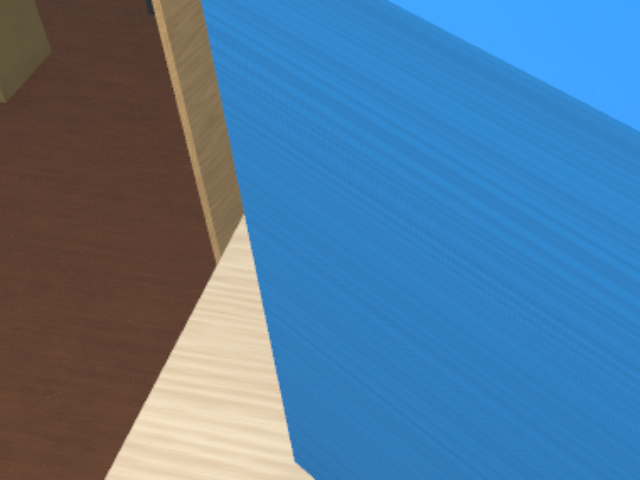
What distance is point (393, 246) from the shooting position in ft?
1.234

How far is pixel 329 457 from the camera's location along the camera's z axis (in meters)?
0.567

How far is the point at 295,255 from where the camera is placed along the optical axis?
450 millimetres

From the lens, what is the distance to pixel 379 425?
1.586ft

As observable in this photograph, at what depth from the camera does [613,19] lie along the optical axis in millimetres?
284

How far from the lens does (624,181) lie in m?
0.257

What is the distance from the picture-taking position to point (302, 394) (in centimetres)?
54.4
